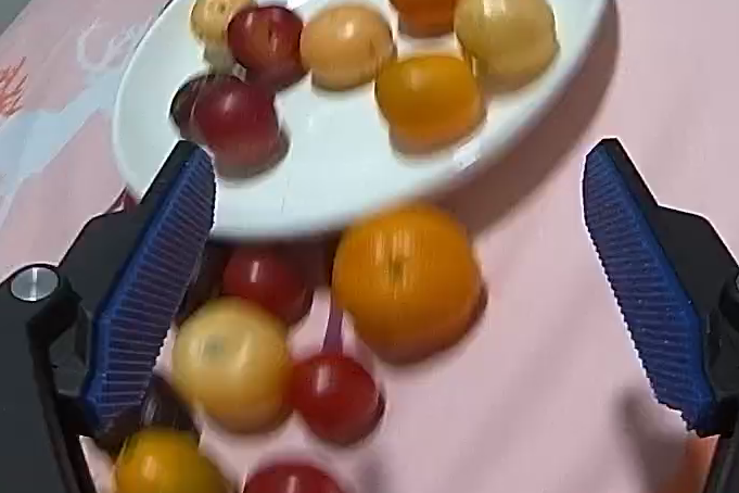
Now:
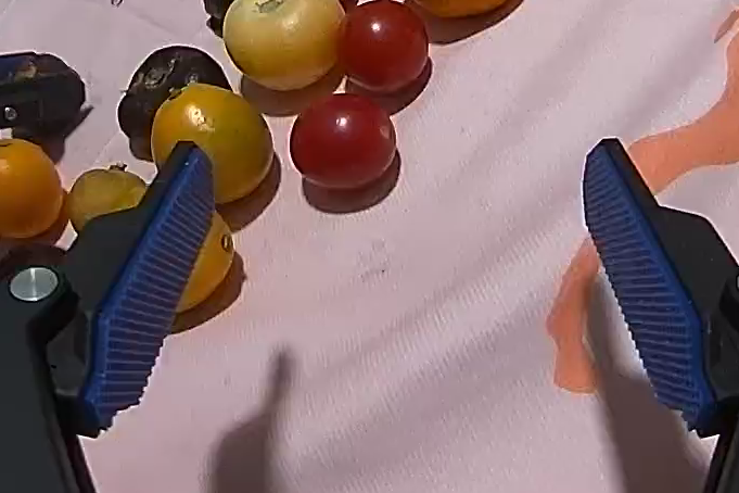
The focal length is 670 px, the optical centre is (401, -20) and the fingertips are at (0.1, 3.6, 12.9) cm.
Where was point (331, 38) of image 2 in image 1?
[279, 382]
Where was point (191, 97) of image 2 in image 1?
[146, 448]
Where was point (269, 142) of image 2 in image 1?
[227, 485]
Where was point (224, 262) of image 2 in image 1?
out of view
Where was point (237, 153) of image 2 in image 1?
out of view
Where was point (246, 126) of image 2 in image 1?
[201, 477]
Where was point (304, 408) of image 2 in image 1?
out of view
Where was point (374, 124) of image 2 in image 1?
[328, 474]
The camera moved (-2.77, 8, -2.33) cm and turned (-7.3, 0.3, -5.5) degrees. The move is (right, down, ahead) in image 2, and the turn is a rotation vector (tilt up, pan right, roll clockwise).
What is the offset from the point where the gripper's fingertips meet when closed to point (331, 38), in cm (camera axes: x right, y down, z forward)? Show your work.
Match in image 1: (279, 382)
Lens distortion: too large to triangulate
Depth ≈ 22.1 cm
Right of the camera = (x - centre x) × depth / focal length = (331 - 401) × 22.1 / 670 = -2.3 cm
Down from the camera = (y - centre y) × depth / focal length = (38 - (-20)) × 22.1 / 670 = 1.9 cm
From the fingertips = (right, down, depth) - fingertips = (-2.3, 1.9, 22.1) - (0.1, 3.6, 12.9) = (-2.4, -1.7, 9.2) cm
Between the fingers? no
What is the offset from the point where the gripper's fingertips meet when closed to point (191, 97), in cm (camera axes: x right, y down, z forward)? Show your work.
Match in image 1: (146, 448)
Lens distortion: too large to triangulate
Depth ≈ 19.4 cm
Right of the camera ≈ -6.4 cm
Down from the camera ≈ 3.5 cm
From the fingertips = (right, down, depth) - fingertips = (-6.4, 3.5, 19.4) - (0.1, 3.6, 12.9) = (-6.5, -0.1, 6.5) cm
Between the fingers? no
